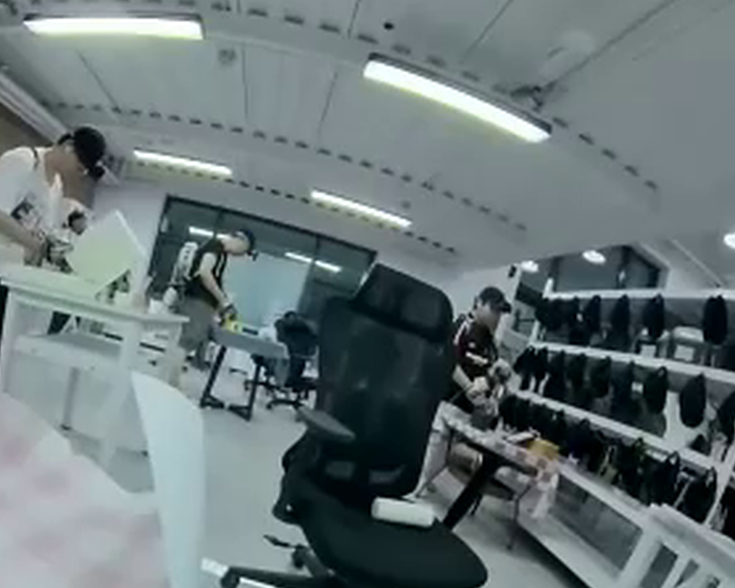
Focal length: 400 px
<question>Less than 2 m between the lens and the spot at pixel (375, 201)?</question>
<answer>nope</answer>
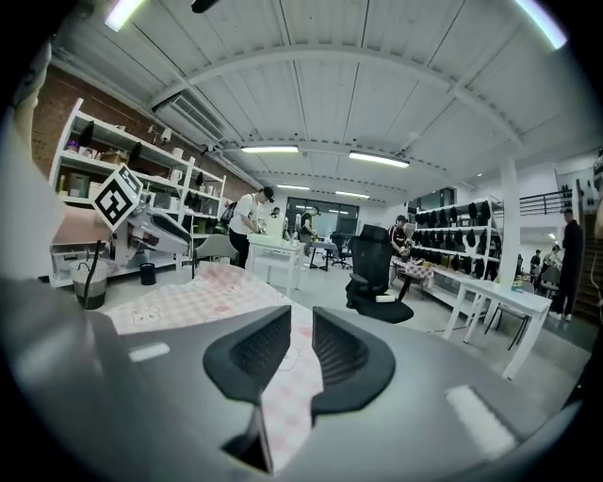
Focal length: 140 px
<question>Less than 4 m between the lens and the spot at pixel (314, 290)?</question>
<answer>yep</answer>
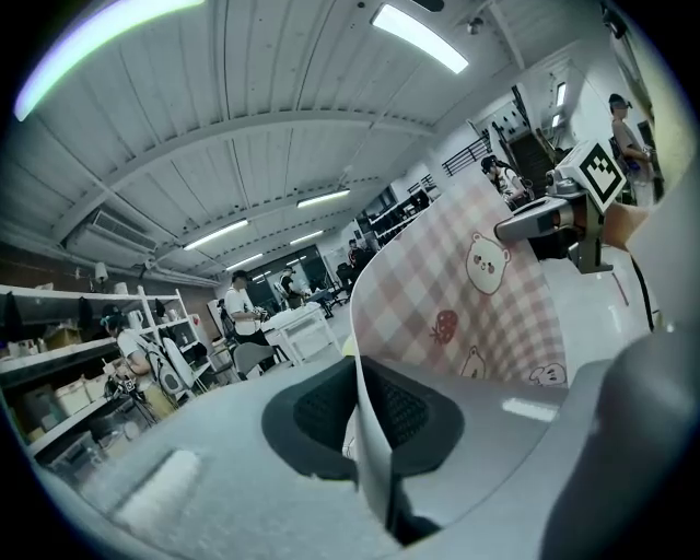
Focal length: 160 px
<question>Less than 4 m between the lens and the spot at pixel (292, 153)?</question>
<answer>yep</answer>
